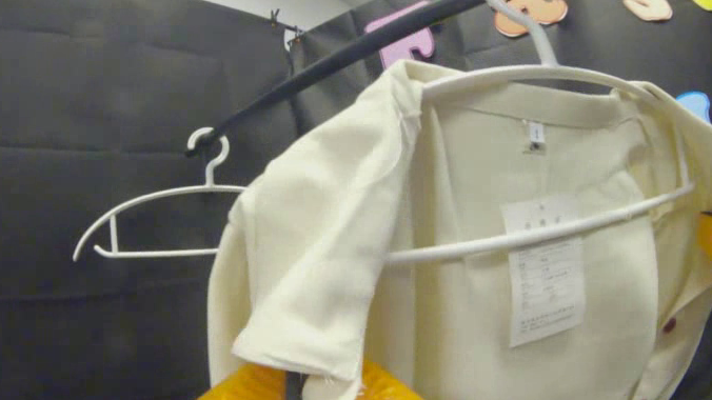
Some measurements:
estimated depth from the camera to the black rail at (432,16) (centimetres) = 21.7
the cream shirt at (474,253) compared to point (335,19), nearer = cream shirt at (474,253)
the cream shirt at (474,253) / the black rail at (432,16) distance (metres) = 0.194
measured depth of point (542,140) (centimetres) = 17.2
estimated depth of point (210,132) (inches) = 17.3
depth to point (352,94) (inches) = 43.6
